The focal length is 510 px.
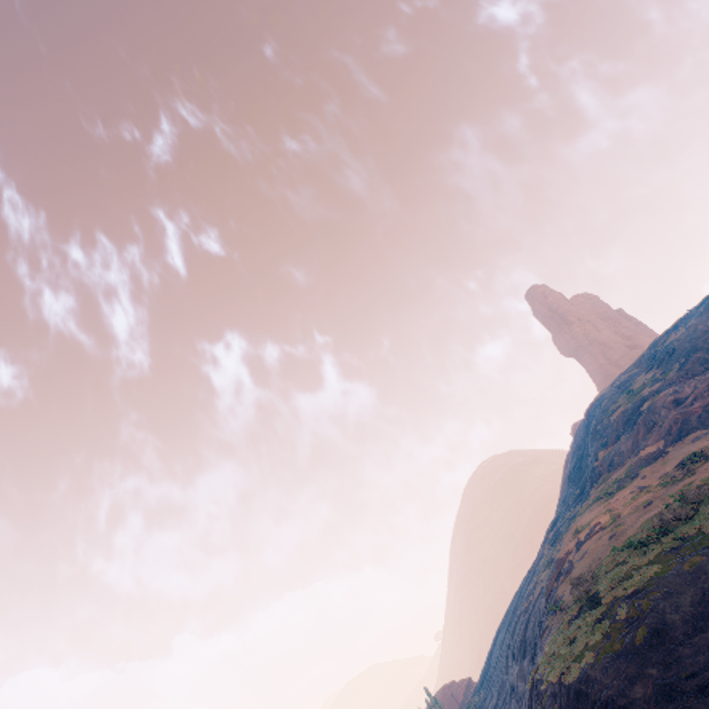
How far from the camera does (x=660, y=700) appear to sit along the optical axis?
1212 cm

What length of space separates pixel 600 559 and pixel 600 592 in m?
6.41

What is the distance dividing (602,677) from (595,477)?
3397 cm

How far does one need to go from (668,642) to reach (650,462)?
25.1m

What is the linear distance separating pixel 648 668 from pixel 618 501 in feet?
65.1

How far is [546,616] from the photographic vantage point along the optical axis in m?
25.2

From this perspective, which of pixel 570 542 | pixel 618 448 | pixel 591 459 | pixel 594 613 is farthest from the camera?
pixel 591 459

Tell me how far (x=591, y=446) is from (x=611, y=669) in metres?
42.8

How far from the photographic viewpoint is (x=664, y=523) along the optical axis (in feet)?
61.8

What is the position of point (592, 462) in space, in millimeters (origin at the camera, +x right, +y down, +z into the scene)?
(22702, 10670, 49777)

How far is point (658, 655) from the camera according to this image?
1322 centimetres

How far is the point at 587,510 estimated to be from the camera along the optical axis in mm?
35422

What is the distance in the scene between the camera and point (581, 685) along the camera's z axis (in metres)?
14.1

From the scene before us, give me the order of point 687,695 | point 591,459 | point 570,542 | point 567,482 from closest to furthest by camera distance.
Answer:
point 687,695, point 570,542, point 591,459, point 567,482

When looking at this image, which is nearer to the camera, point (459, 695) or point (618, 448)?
point (618, 448)

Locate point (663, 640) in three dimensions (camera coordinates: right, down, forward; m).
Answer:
(8.10, 7.61, 13.53)

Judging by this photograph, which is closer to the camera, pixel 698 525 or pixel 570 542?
pixel 698 525

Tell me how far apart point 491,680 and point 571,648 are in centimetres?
3797

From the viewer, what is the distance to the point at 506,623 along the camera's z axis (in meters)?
54.0

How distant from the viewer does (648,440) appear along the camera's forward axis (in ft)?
128

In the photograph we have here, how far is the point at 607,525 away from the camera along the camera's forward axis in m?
27.6

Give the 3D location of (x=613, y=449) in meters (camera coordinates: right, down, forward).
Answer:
(21.98, 8.41, 44.44)

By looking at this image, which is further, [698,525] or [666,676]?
[698,525]
